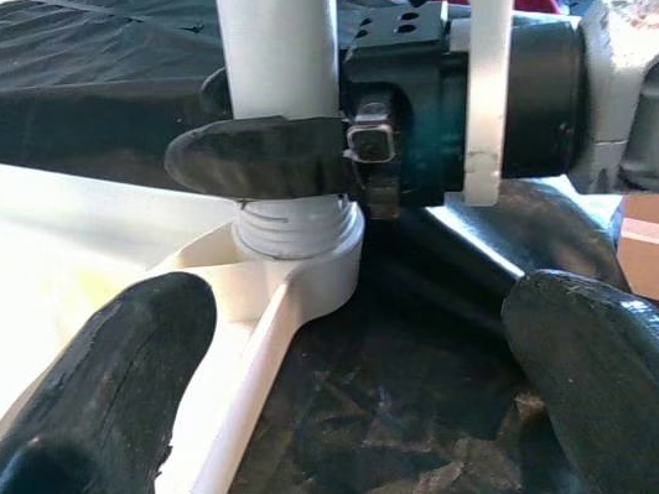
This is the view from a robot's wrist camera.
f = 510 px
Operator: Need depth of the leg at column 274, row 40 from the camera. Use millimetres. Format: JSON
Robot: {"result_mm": 148}
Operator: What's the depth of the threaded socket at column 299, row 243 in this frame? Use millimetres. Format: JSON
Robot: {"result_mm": 178}
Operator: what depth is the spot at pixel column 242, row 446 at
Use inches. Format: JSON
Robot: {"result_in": 5.8}
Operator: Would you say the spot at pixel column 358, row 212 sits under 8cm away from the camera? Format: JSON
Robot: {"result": false}
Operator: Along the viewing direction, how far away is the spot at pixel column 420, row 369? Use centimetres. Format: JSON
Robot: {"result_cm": 17.6}
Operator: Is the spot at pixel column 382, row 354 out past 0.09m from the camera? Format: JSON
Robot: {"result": true}
